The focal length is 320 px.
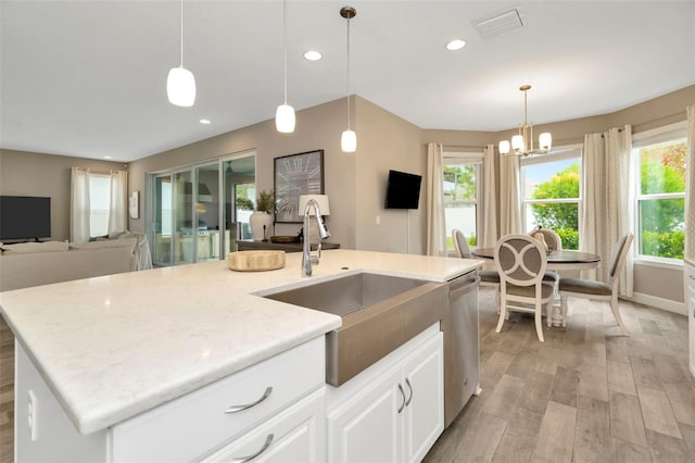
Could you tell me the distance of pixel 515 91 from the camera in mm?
3682

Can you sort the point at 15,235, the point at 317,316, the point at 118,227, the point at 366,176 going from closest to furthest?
the point at 317,316 → the point at 366,176 → the point at 15,235 → the point at 118,227

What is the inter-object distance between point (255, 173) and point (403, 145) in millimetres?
2213

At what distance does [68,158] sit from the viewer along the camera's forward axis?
6.99 meters

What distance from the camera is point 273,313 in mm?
955

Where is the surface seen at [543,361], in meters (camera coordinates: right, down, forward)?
(1.55, 1.02, 2.54)

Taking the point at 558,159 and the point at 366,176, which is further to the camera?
the point at 558,159

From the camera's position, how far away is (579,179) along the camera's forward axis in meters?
4.70

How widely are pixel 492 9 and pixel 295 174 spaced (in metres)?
2.72

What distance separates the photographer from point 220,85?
3.41 m

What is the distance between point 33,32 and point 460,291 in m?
3.56

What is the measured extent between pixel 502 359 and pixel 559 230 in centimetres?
329

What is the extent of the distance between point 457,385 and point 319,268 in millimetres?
963

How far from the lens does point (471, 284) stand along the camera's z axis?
6.11 feet

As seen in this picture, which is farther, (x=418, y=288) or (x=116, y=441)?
(x=418, y=288)

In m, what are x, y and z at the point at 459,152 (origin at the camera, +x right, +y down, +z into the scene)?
(1.85, -1.30, 5.30)

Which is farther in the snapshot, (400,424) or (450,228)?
(450,228)

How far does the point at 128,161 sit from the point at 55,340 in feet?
27.7

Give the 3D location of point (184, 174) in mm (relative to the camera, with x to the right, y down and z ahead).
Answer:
(-3201, -1117, 6297)

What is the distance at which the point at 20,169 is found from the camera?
6.39m

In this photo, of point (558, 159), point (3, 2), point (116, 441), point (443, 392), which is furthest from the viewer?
point (558, 159)

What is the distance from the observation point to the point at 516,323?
343cm

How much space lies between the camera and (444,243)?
16.9 feet
